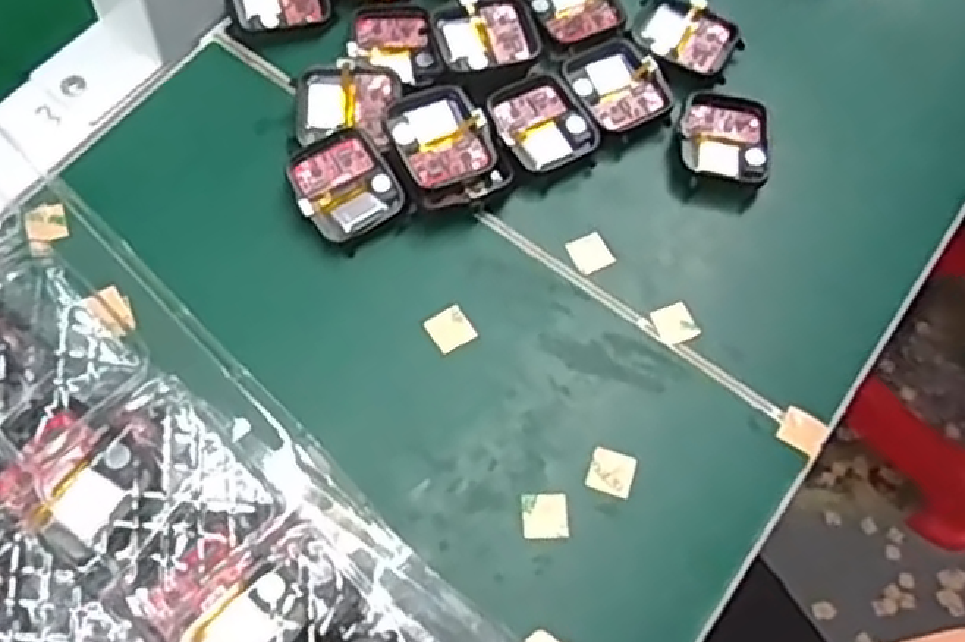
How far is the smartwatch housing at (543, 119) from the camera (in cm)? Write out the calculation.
Edges: (521, 81), (568, 168)
Real size: about 4.1 cm
Size in the image = sqrt((568 - 521)^2 + (168 - 81)^2) = 99 px
Focal length: about 970 px
Distance = focal length * real size / size in the image = 970 * 4.1 / 99 = 40.2 cm
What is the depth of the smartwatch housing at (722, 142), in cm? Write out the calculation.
Edges: (722, 94), (722, 182)
Real size: about 3.7 cm
Size in the image = 182 - 94 = 88 px
Distance = focal length * real size / size in the image = 970 * 3.7 / 88 = 40.8 cm
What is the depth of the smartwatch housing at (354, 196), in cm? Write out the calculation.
Edges: (310, 144), (369, 237)
Real size: about 4.3 cm
Size in the image = sqrt((369 - 310)^2 + (237 - 144)^2) = 110 px
Distance = focal length * real size / size in the image = 970 * 4.3 / 110 = 37.9 cm
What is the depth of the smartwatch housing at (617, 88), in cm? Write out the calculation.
Edges: (594, 47), (637, 132)
Real size: about 4.0 cm
Size in the image = sqrt((637 - 594)^2 + (132 - 47)^2) = 95 px
Distance = focal length * real size / size in the image = 970 * 4.0 / 95 = 40.8 cm
